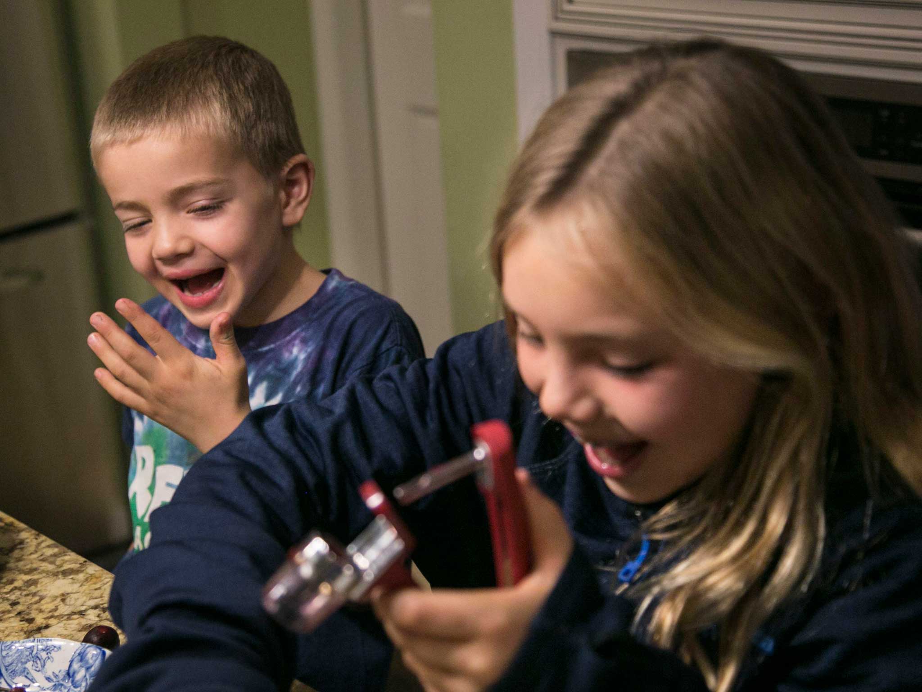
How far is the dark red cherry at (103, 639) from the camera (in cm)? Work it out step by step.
Edge pixels: (85, 634), (119, 643)
Physical size ~ 2.7 cm
Apparent size = sqrt((119 - 85)**2 + (643 - 634)**2) = 35 px
Focal length ~ 1020 px
Depth = focal length * physical size / apparent size = 1020 * 2.7 / 35 = 78.7 cm
